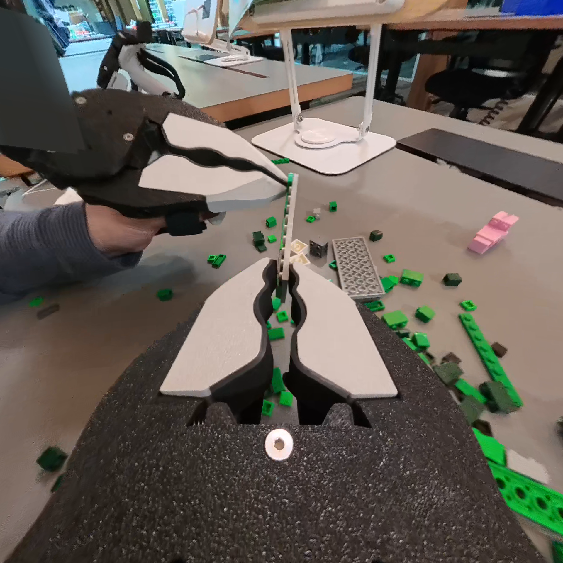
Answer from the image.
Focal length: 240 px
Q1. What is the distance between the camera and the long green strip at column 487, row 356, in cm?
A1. approx. 16.0 cm

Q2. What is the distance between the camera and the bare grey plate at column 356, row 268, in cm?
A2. approx. 21.4 cm

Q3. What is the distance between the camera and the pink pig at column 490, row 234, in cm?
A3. approx. 21.8 cm

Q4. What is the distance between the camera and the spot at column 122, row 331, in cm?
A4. approx. 20.0 cm

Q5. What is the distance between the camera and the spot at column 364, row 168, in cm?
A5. approx. 35.2 cm

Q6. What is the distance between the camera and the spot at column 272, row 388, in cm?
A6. approx. 15.8 cm

